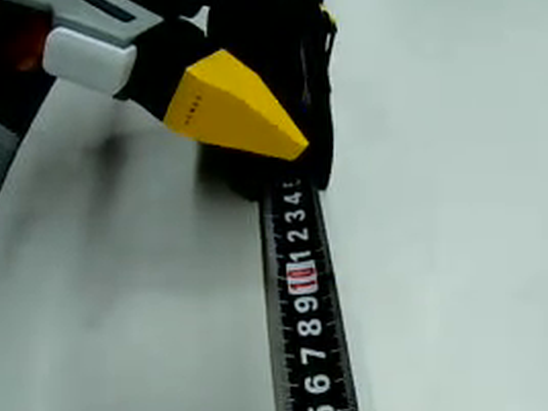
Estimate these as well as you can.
From the lens, the case seen at x=295, y=29 is about 0.17 metres away.
From the look of it, pixel x=322, y=309 is 0.13 metres from the camera.
Pixel x=311, y=330 lies at roughly 0.13 metres from the camera.
From the viewpoint of this photo, pixel x=78, y=311 is 0.18 metres away.
The distance from pixel x=78, y=311 to pixel x=311, y=330 is 0.11 metres.
Looking through the camera, pixel x=127, y=162 is about 0.24 metres away.
From pixel x=146, y=346 to the case seen at x=295, y=29 it is 0.14 metres.
Pixel x=146, y=346 is at a depth of 0.16 metres.
